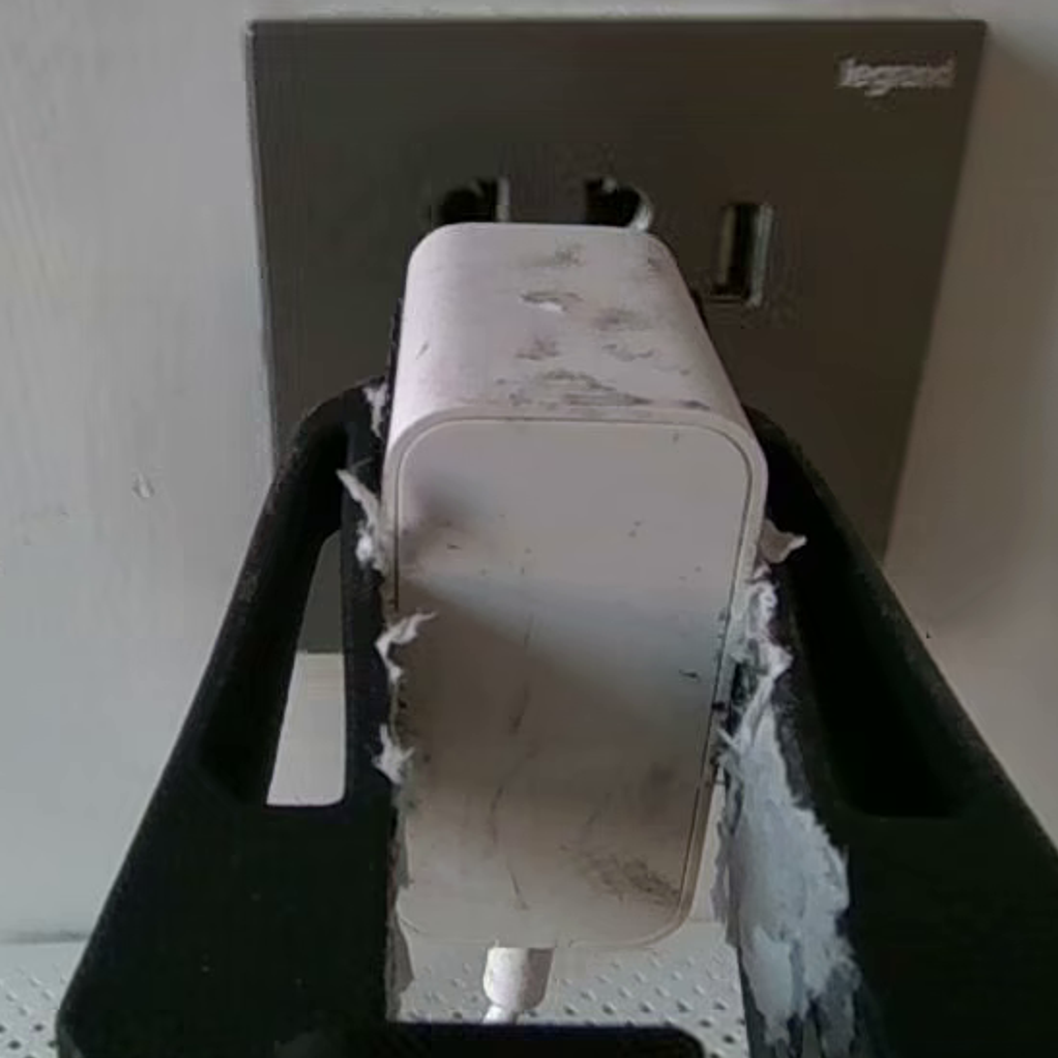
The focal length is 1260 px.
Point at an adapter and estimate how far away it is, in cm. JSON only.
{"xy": [569, 583], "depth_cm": 9.9}
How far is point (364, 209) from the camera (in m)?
0.154
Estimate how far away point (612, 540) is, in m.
0.097
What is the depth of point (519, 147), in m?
0.151
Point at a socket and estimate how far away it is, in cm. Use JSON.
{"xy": [877, 275], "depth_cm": 15.9}
